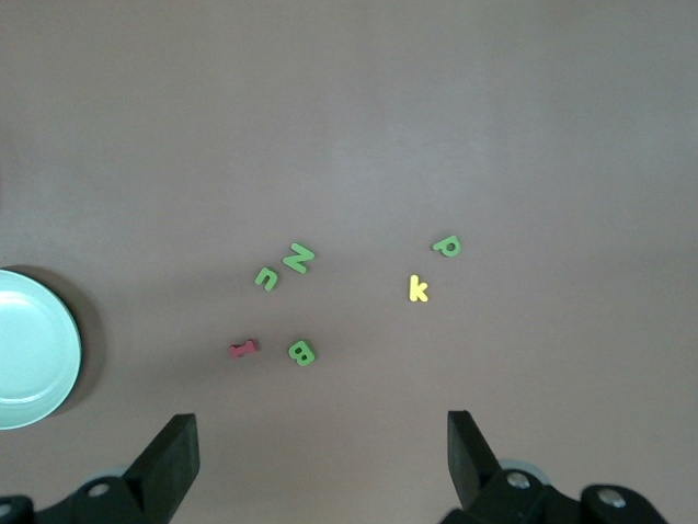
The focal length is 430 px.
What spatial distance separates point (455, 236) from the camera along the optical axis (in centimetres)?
53.9

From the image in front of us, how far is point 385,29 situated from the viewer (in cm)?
50.8

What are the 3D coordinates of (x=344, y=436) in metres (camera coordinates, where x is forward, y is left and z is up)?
(0.563, 0.006, -0.233)

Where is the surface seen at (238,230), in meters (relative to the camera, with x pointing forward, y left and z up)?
(0.528, 0.137, 0.039)

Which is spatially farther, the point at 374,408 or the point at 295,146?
the point at 374,408

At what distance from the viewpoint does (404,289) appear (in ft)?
1.787

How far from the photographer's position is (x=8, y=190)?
513mm

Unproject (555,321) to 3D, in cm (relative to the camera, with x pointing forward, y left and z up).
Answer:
(55.7, -27.3, -7.9)

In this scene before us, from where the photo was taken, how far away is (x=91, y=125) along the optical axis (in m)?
0.508

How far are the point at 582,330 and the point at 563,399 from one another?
98 mm

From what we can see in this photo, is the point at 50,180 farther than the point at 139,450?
No

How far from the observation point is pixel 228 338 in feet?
1.781

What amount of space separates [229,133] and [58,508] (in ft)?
1.541

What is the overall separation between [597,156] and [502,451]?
41.0cm

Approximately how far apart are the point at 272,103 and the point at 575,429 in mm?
587

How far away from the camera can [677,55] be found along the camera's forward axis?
52.5cm

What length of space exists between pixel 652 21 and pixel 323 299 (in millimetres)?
535

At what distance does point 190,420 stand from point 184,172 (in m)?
0.430

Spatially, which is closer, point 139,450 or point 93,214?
point 93,214

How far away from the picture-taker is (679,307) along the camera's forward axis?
56.1 cm

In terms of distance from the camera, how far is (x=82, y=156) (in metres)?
0.511
